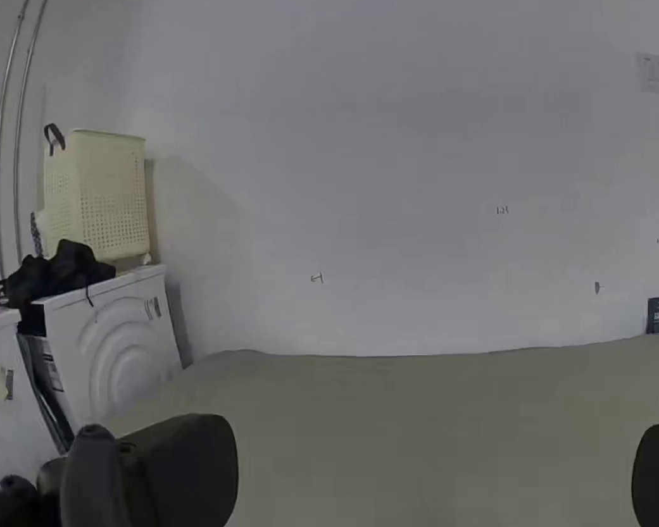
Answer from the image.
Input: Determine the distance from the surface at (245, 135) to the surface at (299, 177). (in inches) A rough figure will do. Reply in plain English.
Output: Roughly 11 in.
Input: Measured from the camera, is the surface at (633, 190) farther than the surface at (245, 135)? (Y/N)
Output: N
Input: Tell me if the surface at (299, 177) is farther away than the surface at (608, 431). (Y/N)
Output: Y
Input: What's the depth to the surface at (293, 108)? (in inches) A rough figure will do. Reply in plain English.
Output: 48 in, roughly.
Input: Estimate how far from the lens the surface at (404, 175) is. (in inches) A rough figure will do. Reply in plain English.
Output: Depth: 44 in.
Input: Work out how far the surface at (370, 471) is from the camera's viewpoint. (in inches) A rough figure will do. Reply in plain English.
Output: It's 24 in away.
